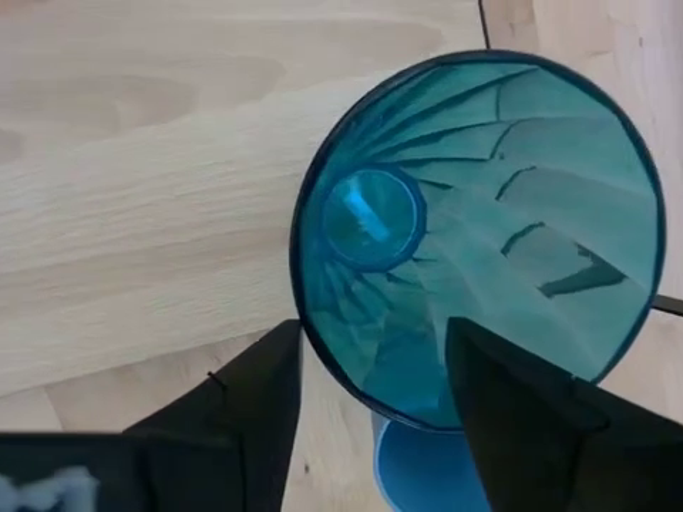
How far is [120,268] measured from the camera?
0.253m

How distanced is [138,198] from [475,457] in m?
0.222

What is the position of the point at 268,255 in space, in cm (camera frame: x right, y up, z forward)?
(-4.2, 0.0, 26.0)

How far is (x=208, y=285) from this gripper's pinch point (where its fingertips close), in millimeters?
172

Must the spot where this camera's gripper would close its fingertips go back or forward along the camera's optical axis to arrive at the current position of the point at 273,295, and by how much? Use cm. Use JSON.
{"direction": "forward", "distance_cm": 15.5}

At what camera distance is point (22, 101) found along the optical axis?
236mm

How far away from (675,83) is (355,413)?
314mm

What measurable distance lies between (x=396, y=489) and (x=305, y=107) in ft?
0.666

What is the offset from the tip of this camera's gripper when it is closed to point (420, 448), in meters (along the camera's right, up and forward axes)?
(0.034, -0.083, 0.135)

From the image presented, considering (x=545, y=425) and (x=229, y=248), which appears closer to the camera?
(x=545, y=425)

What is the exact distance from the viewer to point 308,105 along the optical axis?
0.251 meters

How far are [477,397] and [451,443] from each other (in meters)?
0.188

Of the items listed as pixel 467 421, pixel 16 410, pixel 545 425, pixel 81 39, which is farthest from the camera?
pixel 16 410

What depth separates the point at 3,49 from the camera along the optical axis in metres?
0.232

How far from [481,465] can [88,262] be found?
0.237 m

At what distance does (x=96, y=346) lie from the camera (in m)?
0.258

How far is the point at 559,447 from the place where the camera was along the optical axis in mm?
63

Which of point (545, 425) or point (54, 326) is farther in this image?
point (54, 326)

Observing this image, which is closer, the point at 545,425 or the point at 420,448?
the point at 545,425

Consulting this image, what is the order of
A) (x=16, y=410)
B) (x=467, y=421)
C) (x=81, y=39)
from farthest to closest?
(x=16, y=410)
(x=81, y=39)
(x=467, y=421)

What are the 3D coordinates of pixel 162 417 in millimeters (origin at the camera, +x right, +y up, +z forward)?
(-24, -22, 61)

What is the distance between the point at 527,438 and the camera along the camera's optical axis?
7.1 centimetres

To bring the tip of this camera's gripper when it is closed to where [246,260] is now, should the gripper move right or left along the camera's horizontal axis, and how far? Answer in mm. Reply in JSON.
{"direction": "left", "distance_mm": 61}

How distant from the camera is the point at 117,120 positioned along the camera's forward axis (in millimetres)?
242

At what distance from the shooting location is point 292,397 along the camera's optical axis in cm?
8.8

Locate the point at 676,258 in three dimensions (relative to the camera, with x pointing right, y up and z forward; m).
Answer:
(0.239, -0.002, 0.332)

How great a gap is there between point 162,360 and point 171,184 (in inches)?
4.98
